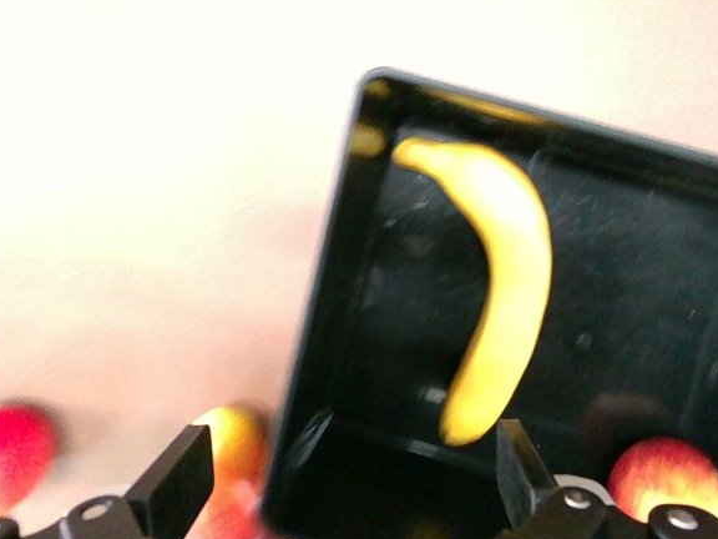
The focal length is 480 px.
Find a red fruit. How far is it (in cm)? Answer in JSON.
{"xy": [10, 451], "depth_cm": 33.6}
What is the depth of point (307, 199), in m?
0.313
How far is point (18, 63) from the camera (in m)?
0.319
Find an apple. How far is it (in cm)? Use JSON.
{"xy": [677, 488], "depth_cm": 26.9}
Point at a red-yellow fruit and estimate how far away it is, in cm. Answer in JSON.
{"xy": [236, 446], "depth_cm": 31.7}
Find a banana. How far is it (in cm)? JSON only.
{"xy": [502, 283], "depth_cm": 27.5}
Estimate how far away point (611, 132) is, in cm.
19.4
